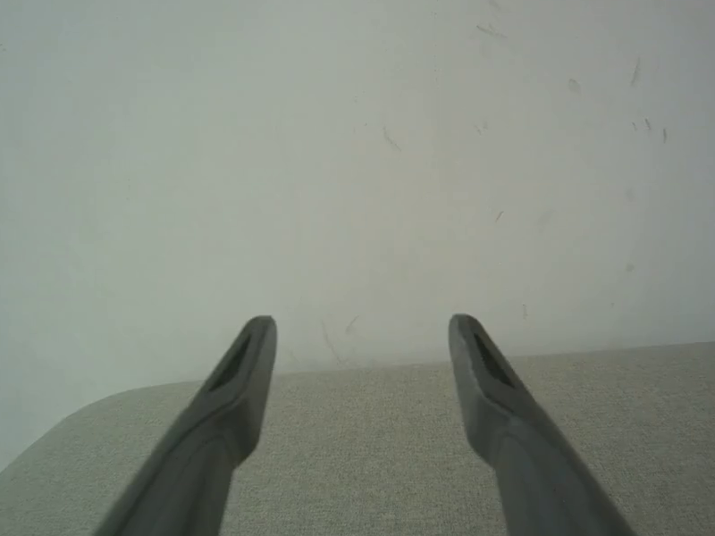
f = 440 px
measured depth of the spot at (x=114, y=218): 55 centimetres
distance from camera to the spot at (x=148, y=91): 48 centimetres
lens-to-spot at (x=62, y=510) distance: 35 centimetres
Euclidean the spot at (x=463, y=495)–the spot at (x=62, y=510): 31 centimetres
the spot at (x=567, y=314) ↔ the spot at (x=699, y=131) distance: 25 centimetres
